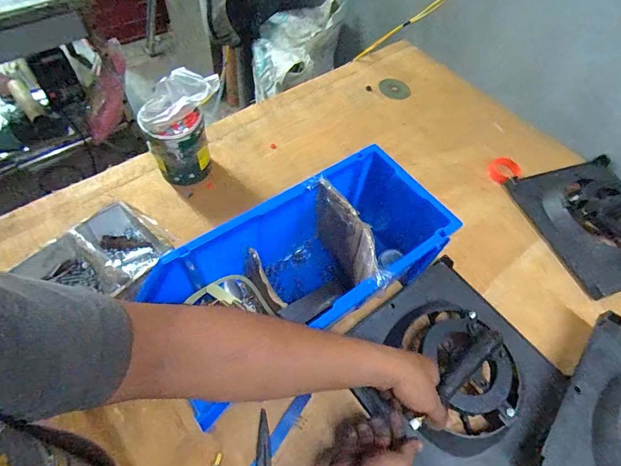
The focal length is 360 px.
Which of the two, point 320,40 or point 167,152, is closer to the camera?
point 167,152

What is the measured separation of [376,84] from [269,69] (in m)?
0.36

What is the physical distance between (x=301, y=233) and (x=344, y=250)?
7.6 centimetres

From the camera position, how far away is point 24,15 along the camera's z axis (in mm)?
1031

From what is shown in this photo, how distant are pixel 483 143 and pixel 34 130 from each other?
159.7 cm

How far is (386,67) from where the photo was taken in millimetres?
1001

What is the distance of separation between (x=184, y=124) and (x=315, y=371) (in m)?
0.52

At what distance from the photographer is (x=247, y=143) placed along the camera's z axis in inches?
31.89

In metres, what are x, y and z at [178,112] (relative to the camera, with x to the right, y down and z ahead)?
(-0.230, -0.210, 0.626)

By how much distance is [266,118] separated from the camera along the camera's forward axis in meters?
0.85

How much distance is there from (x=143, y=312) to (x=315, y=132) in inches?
25.22

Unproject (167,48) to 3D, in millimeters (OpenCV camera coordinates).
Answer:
(-742, -960, 1867)

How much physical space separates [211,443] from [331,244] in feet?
1.12

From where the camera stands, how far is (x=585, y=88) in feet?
2.73

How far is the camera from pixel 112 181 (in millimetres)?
716

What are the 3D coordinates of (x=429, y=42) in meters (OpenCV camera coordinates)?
(0.326, -0.521, 0.982)

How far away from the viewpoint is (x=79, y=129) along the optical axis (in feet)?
4.73

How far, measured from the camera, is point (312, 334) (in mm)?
377

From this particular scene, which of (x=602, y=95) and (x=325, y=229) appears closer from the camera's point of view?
(x=325, y=229)

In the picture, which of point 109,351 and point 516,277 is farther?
point 516,277

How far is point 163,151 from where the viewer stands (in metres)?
0.66

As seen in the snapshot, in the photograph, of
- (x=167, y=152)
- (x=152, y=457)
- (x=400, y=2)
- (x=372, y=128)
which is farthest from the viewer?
(x=400, y=2)

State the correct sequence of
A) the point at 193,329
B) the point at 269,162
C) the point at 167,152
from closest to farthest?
1. the point at 193,329
2. the point at 167,152
3. the point at 269,162
